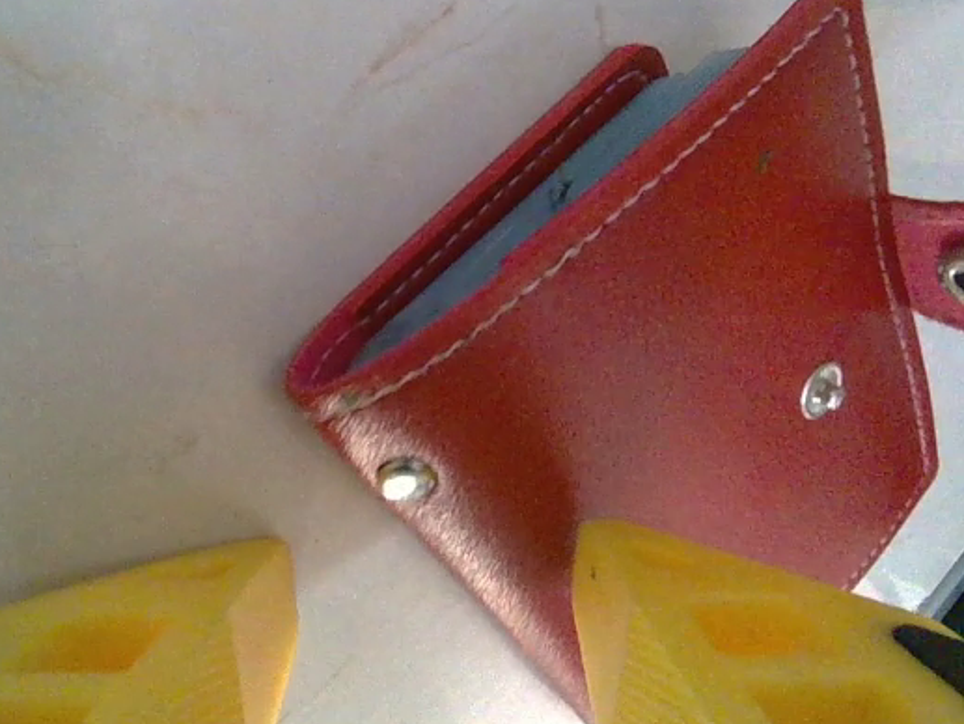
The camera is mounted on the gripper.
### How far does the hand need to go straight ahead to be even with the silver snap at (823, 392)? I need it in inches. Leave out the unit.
1.0

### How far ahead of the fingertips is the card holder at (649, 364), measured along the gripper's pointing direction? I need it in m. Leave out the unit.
0.010

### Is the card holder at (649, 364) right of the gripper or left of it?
right

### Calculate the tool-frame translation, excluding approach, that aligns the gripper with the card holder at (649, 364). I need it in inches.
right: 1.1 / up: 0.9

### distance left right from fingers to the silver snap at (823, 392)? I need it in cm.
right: 6.1

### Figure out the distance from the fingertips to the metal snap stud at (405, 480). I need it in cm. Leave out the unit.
1.7

